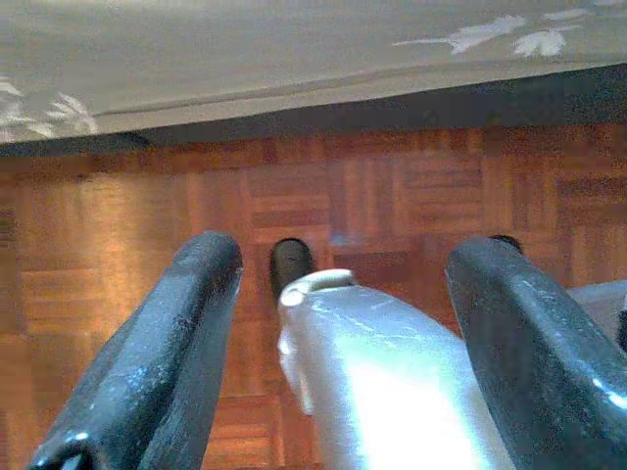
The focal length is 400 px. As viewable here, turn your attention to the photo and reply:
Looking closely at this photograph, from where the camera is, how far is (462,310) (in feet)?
0.323

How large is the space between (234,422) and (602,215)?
0.710 m

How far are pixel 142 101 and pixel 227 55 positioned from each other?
4.34 inches

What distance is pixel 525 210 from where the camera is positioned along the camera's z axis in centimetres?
66.1

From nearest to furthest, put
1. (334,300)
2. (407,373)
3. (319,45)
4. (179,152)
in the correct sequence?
(407,373) < (334,300) < (319,45) < (179,152)

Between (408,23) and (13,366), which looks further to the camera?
(13,366)

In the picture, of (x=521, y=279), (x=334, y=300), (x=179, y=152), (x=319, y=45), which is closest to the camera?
(x=521, y=279)

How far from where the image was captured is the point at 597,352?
0.197 feet

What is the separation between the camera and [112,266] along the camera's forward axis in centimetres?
64.7

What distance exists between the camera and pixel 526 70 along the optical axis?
1.193 feet

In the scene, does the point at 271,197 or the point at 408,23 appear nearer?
the point at 408,23

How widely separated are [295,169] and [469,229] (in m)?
0.307

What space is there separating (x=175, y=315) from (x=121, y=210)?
0.648 m

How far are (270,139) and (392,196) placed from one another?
0.218 meters

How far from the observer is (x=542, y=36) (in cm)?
31.4

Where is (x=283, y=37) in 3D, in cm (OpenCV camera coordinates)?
(-2.3, -13.9, 28.1)

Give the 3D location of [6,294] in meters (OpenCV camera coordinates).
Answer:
(-0.507, 0.099, 0.647)

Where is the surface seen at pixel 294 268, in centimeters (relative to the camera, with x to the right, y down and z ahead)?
(-3.4, 5.4, 61.4)

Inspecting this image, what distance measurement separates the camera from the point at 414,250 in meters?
0.665

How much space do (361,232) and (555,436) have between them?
599 millimetres

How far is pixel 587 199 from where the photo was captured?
658 mm

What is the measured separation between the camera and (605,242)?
66.3 cm

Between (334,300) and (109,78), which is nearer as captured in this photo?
(334,300)
